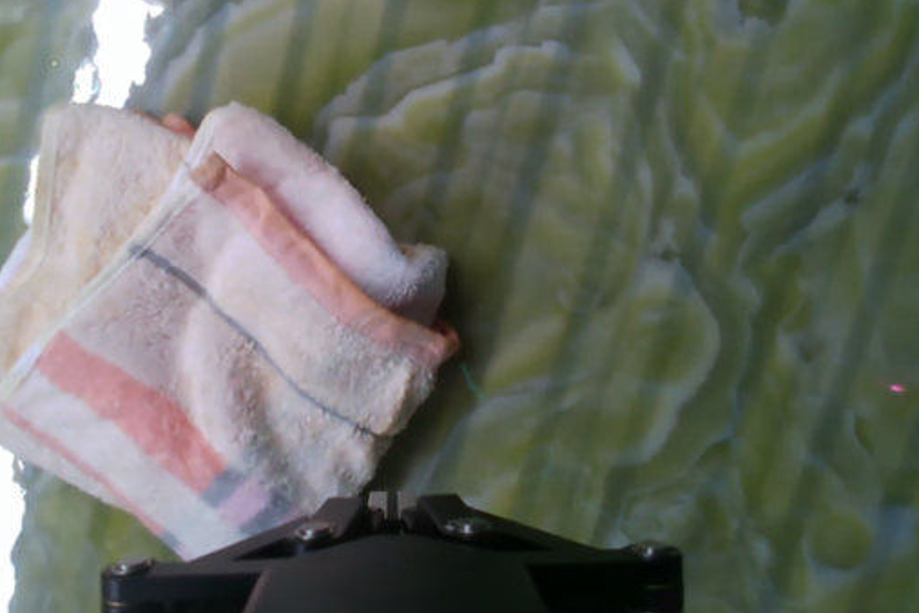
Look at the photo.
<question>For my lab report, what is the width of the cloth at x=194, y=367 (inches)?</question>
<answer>7.0 inches</answer>
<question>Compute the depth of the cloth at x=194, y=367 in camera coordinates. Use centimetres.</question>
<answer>35.3 centimetres</answer>
